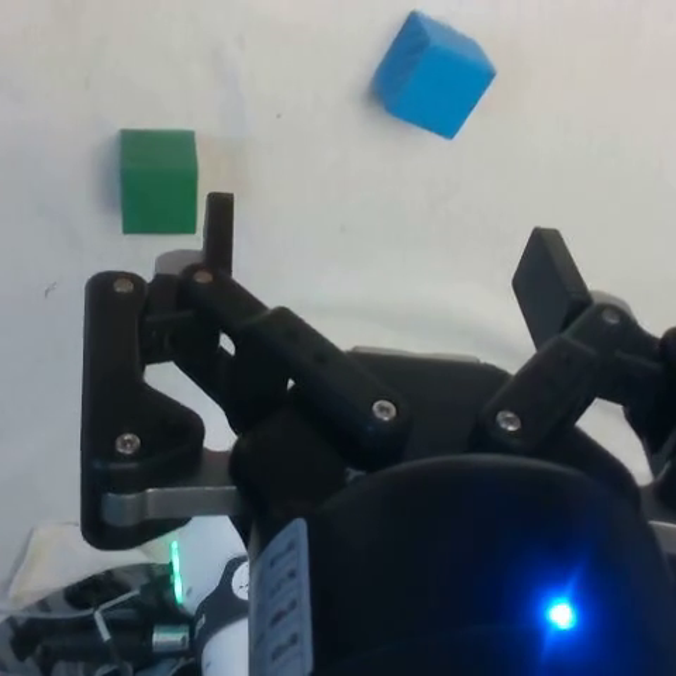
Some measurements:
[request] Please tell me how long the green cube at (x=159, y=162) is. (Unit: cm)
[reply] ~6.8 centimetres
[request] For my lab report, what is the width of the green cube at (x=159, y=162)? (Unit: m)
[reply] ~0.047 metres
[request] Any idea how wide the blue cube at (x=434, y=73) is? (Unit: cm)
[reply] ~6.7 centimetres
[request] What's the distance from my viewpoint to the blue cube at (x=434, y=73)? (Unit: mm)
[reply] ~513 millimetres
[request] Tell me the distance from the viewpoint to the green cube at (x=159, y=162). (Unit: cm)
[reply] ~54.0 centimetres
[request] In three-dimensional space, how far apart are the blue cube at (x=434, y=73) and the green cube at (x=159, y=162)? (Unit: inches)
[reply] ~6.9 inches
